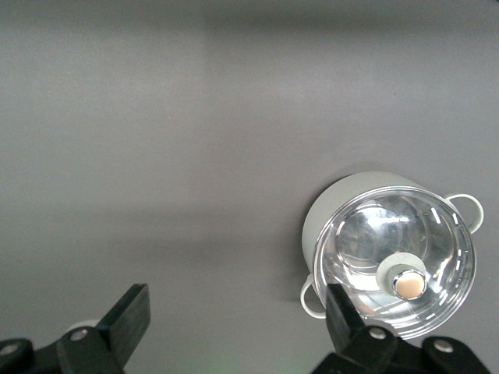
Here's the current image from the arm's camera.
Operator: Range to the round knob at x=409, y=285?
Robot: roughly 39.2 centimeters
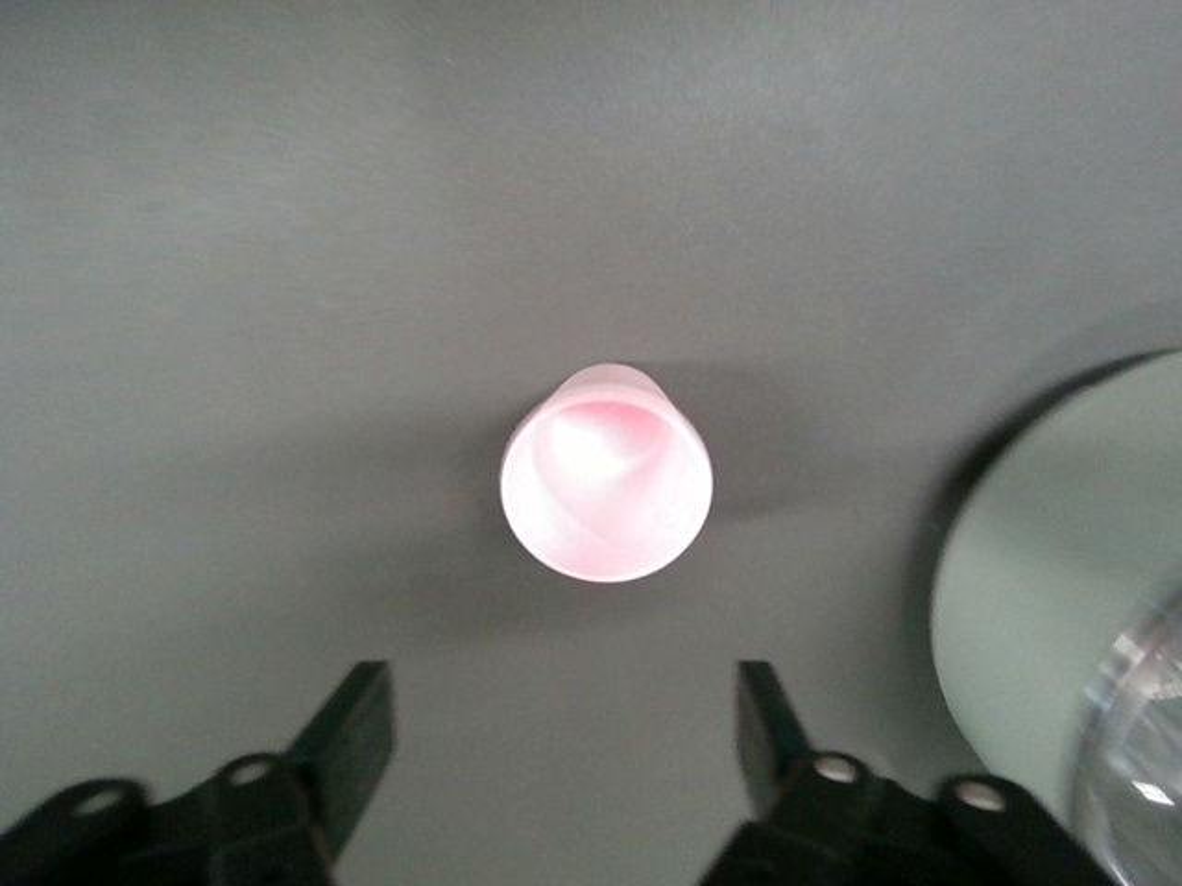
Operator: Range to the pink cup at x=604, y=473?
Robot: roughly 32.0 centimeters
